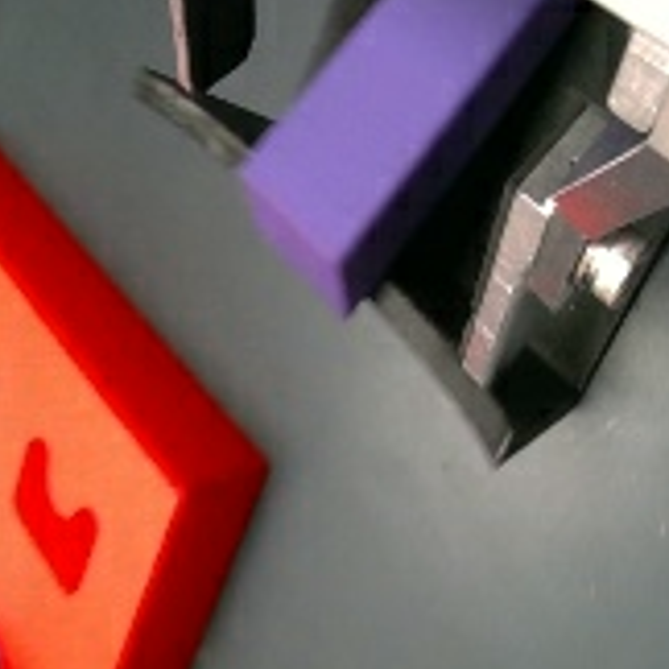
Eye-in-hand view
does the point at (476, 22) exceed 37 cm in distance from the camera no
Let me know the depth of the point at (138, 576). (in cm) 21.1 cm
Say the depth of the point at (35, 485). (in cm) 25.1 cm
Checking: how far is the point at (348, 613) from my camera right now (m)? 0.229 m
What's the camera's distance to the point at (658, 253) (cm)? 17.9 cm
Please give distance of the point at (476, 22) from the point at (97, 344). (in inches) 6.4 in
